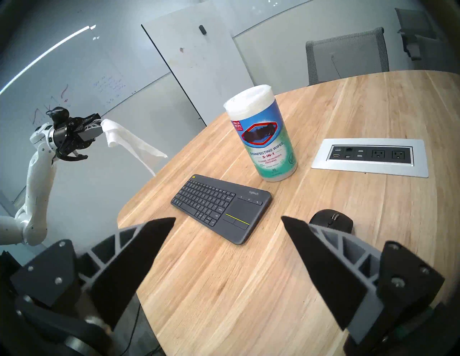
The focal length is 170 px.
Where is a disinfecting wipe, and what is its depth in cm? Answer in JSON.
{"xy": [253, 110], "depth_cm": 33.3}
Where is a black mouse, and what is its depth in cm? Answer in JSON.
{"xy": [328, 218], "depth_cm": 27.0}
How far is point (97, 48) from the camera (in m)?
1.503
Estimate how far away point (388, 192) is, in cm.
27.4
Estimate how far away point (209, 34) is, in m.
2.101
